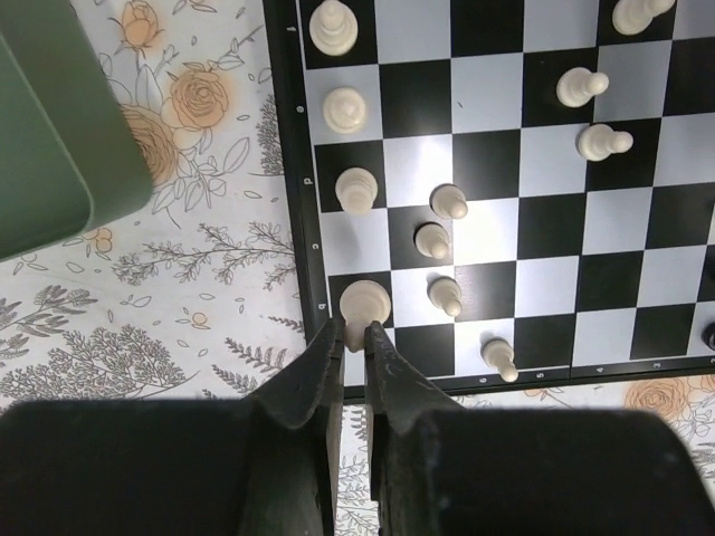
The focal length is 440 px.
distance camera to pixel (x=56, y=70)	166 mm
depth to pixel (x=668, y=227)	214 mm
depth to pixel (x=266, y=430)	45 mm
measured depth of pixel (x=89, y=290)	237 mm
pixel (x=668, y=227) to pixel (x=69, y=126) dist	270 mm
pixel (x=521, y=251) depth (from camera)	217 mm
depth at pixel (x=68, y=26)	186 mm
